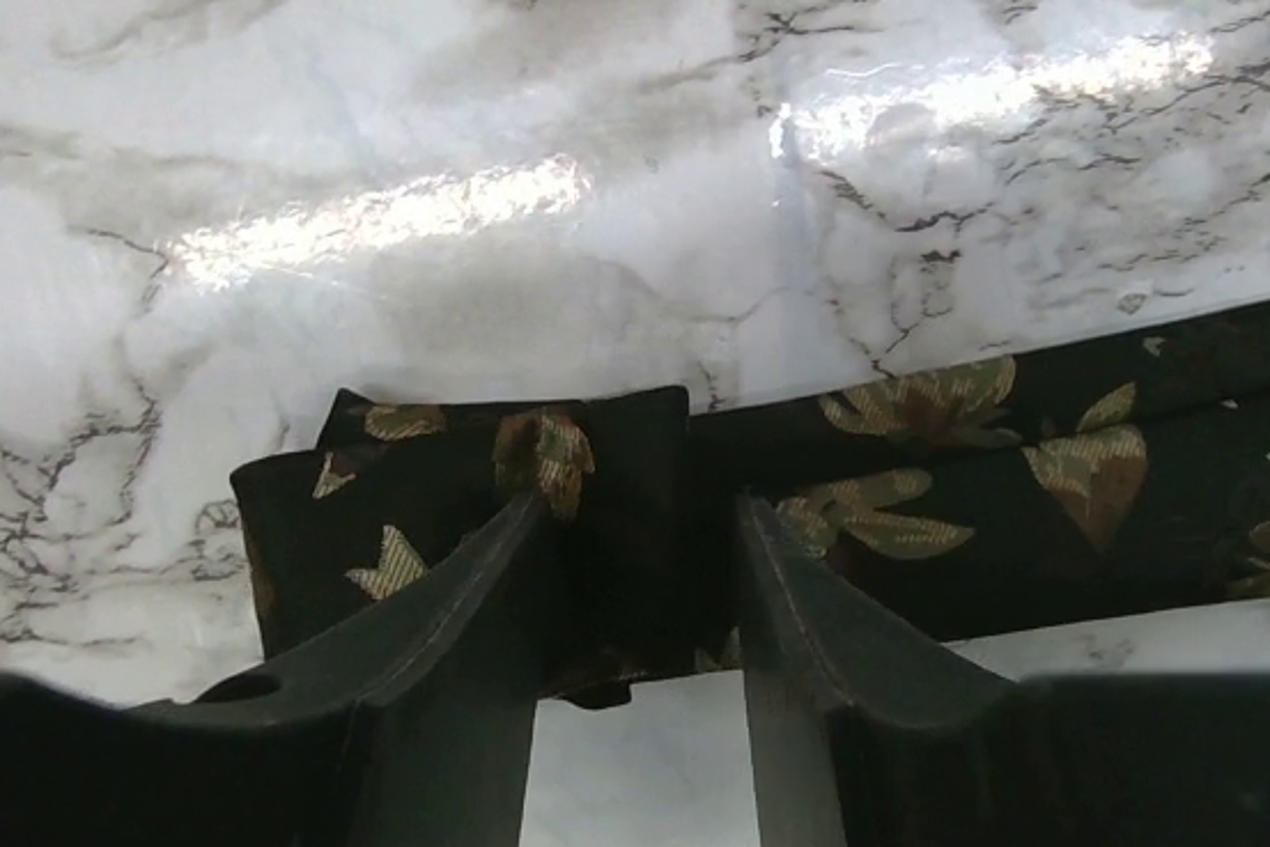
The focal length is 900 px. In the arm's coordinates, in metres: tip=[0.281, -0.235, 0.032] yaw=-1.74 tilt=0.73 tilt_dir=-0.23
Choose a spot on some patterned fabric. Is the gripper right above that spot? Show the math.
Patterned fabric: at (1209, 460)
Spot straight below the gripper: (638, 517)
Error right in the picture ≈ 0.101 m
Error up in the picture ≈ 0.007 m
Picture right, in the arm's axes = (cos(yaw), sin(yaw)) = (cos(-1.74), sin(-1.74)) = (-0.168, -0.986)
Picture up, in the arm's axes = (-sin(yaw), cos(yaw)) = (0.986, -0.168)
Move = error right * picture right + error up * picture up = 0.101 * (-0.168, -0.986) + 0.007 * (0.986, -0.168) = (-0.010, -0.101) m
Target = tip + move = (0.281, -0.235) + (-0.010, -0.101) = (0.271, -0.336) m
Length of the move = sqrt((-0.010)^2 + (-0.101)^2) = 0.101 m
Lined up (within 0.02 m)? 0.101 >= 0.02, so no
